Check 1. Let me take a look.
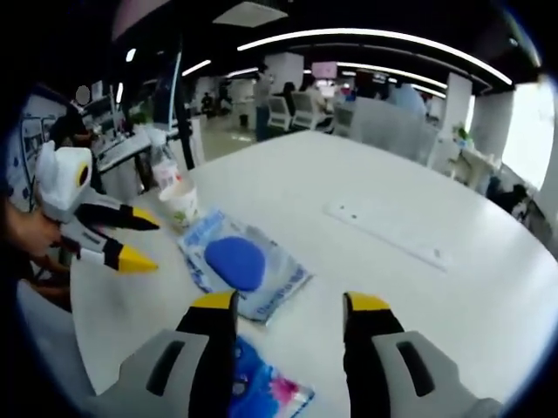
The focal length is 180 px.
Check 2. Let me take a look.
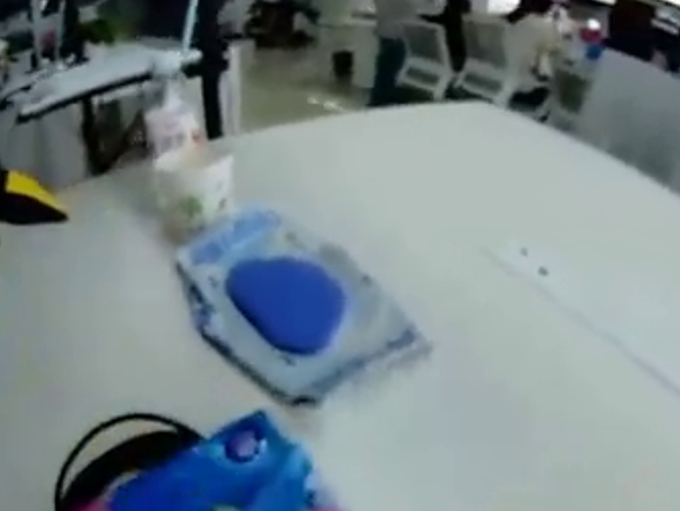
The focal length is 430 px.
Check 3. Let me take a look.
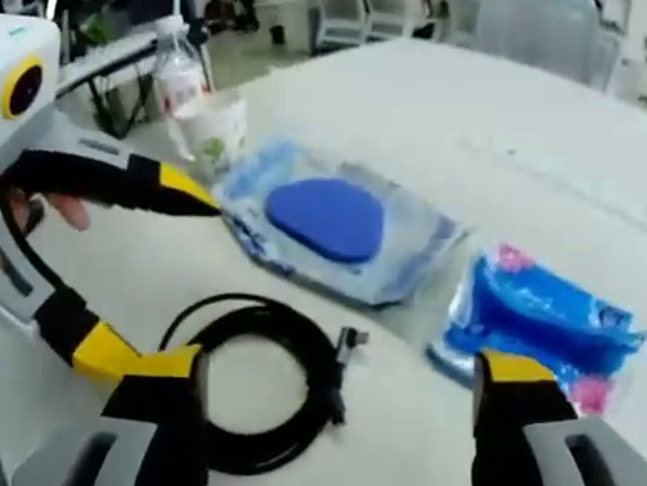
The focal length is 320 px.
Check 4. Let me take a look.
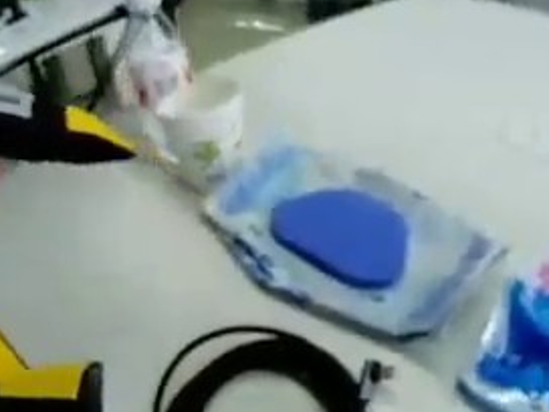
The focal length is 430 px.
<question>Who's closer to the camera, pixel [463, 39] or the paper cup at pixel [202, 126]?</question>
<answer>the paper cup at pixel [202, 126]</answer>
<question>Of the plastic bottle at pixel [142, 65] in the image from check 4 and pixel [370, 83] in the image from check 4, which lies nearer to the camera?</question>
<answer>the plastic bottle at pixel [142, 65] in the image from check 4</answer>
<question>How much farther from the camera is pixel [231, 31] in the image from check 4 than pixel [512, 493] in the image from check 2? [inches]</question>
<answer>126.2in</answer>
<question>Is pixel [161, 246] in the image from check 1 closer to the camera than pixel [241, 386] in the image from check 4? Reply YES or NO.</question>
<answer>NO</answer>
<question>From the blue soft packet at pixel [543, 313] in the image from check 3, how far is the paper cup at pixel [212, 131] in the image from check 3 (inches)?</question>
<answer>11.9in</answer>
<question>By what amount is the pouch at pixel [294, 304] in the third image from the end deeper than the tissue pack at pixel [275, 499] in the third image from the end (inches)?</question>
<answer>6.4in</answer>
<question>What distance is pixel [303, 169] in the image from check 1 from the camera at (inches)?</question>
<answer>21.0in</answer>
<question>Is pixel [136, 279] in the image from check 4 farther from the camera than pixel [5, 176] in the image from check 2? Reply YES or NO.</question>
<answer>YES</answer>
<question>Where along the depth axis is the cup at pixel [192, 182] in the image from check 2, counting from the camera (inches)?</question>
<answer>14.0in</answer>
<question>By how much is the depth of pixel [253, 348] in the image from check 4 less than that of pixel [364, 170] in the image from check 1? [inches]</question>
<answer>12.2in</answer>
